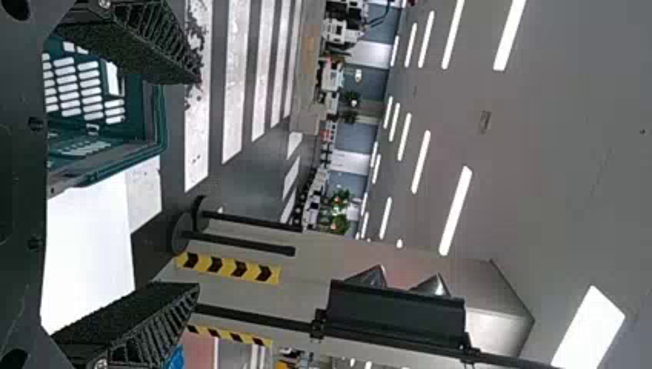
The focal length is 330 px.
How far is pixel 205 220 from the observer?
2912 millimetres

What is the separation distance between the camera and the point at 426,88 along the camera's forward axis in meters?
7.161

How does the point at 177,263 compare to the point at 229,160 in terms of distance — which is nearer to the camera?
the point at 177,263

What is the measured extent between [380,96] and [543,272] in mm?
12685

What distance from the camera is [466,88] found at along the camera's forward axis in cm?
469.4

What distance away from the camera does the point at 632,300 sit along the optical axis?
1.682 m

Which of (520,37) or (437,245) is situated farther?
(437,245)

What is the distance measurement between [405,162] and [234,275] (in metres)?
6.159

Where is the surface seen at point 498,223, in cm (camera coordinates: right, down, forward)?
(164.4, 38.9, 315.8)

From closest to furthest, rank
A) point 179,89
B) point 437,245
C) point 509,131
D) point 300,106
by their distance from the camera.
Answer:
point 179,89, point 509,131, point 437,245, point 300,106

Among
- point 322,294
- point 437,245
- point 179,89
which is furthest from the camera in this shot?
point 437,245

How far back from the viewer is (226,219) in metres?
2.831

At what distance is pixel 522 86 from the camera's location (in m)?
3.168

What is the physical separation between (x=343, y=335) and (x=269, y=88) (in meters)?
3.585

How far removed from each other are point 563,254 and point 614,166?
65.7cm

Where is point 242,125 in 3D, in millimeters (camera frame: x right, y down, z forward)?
(-908, -624, 3606)

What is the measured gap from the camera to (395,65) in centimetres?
1262.5

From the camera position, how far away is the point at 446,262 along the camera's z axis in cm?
302.5

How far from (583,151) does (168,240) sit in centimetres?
291.6

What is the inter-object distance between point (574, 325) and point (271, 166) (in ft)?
14.481

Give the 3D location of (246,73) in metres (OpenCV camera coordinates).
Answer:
(-0.826, -1.146, 3.464)

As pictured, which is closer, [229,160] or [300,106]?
[229,160]

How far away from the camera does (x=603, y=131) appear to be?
2065 millimetres
